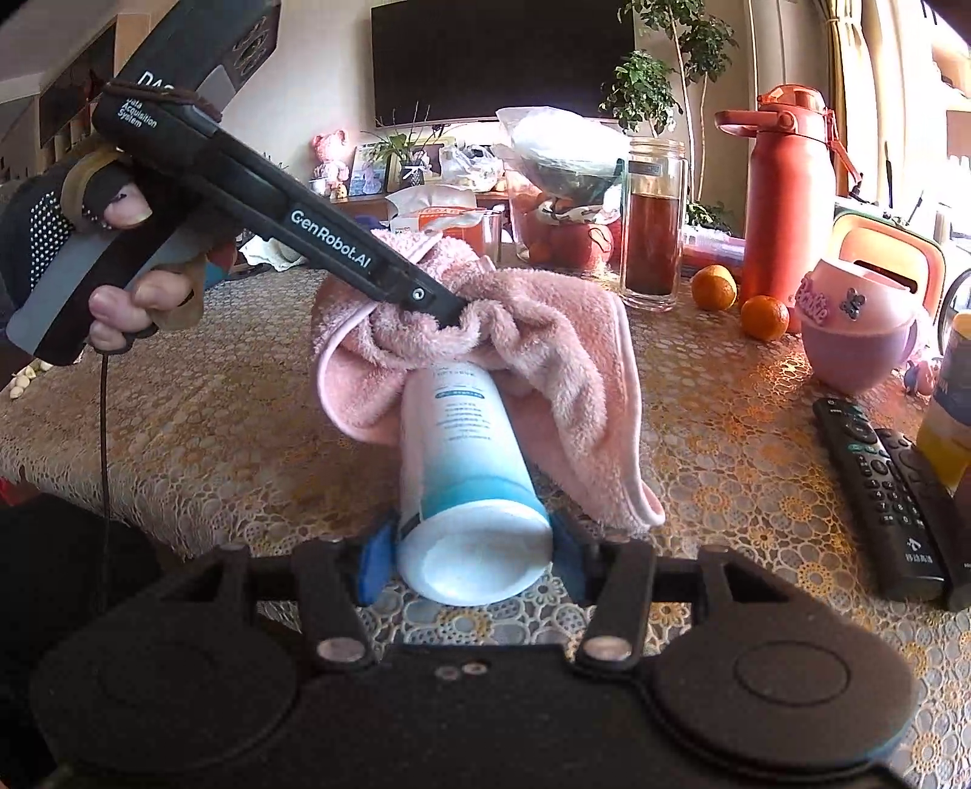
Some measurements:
Q1. Tell me the distance from the viewpoint to the towel at x=551, y=338. I need it in cm.
A1. about 18.4 cm

Q2. Tell me the distance from the viewpoint to the bottle at x=473, y=530. I need it in cm.
A2. about 12.3 cm

Q3. How much is the width of the bottle at x=473, y=530 in cm?
A3. about 4.2 cm

